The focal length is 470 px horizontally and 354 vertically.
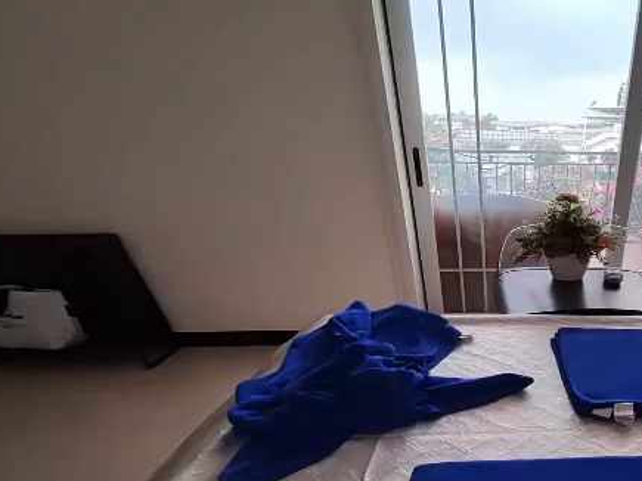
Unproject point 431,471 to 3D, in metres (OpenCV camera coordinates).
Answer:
(0.090, 0.312, 0.442)

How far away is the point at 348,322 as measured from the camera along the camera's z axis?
86.2 centimetres

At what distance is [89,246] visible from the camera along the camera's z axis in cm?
247.1

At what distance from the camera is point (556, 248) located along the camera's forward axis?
3.476ft

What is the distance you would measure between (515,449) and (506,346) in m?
0.31

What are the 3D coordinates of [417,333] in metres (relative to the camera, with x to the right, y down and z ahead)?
(0.141, 0.197, 0.810)

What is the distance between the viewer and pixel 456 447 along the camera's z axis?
483 millimetres

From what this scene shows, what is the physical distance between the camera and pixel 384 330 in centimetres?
83.9

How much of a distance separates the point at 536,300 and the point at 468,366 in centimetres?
56.6

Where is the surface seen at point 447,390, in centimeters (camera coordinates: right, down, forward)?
(14.4, 25.6, 60.2)

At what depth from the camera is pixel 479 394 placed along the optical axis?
586 mm

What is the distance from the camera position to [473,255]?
2166 millimetres

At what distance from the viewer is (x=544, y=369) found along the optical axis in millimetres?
629

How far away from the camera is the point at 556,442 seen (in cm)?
44.8
